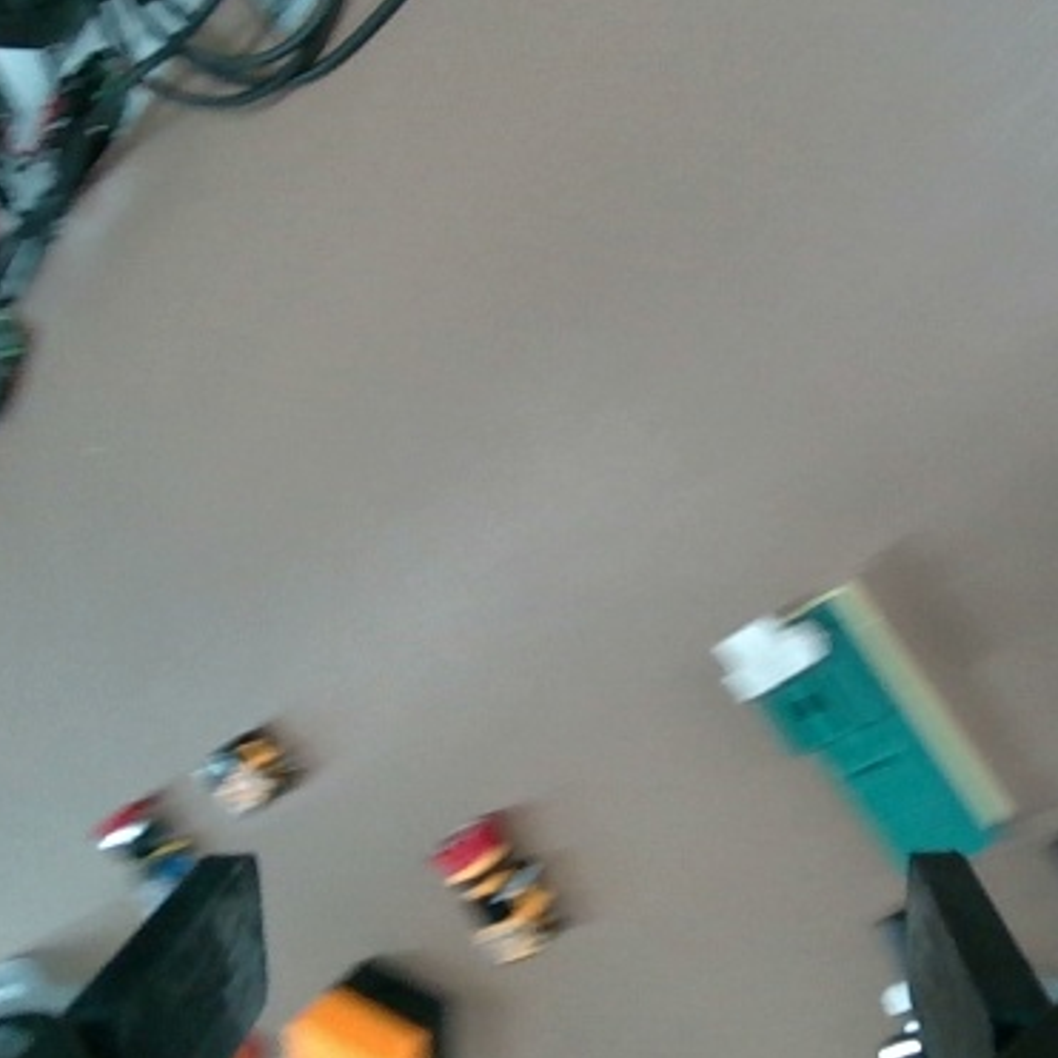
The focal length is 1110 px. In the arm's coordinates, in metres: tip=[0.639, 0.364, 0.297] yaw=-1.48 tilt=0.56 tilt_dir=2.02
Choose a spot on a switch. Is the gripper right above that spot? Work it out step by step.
Switch: pixel (868, 717)
Where the gripper would land: (1026, 433)
Gap right in the picture ≈ -0.042 m
Gap up in the picture ≈ -0.112 m
Picture right, in the arm's axes = (cos(yaw), sin(yaw)) = (cos(-1.48), sin(-1.48)) = (0.091, -0.996)
Picture up, in the arm's axes = (-sin(yaw), cos(yaw)) = (0.996, 0.091)
Move = gap right × picture right + gap up × picture up = -0.042 × (0.091, -0.996) + (-0.112) × (0.996, 0.091) = (-0.115, 0.032) m
Goal = tip + move = (0.639, 0.364) + (-0.115, 0.032) = (0.524, 0.396) m
Length of the move = √((-0.115)² + 0.032²) = 0.119 m
Lined up (within 0.02 m)? 0.119 ≥ 0.02, so no
